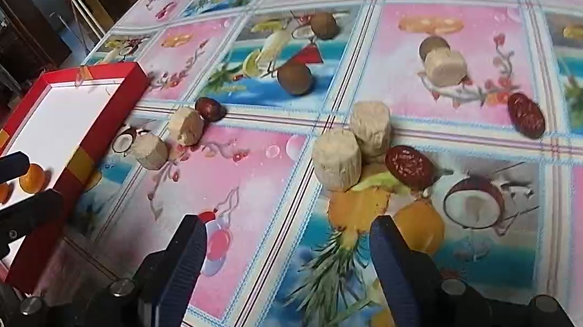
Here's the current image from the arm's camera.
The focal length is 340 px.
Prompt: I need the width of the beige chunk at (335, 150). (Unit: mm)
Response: around 25 millimeters

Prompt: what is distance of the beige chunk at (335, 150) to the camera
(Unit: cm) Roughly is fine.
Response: around 17 centimeters

